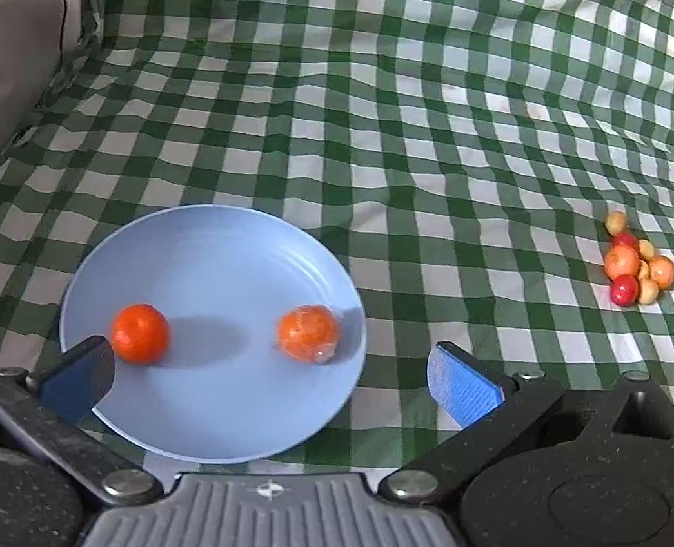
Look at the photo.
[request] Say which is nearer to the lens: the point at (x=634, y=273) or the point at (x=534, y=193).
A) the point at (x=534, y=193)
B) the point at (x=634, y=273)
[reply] B
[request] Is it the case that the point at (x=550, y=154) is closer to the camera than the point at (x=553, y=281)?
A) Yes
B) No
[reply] B
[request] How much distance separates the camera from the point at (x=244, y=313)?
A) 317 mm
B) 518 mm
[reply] A
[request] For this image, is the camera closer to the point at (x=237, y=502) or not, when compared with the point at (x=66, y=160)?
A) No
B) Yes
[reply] B
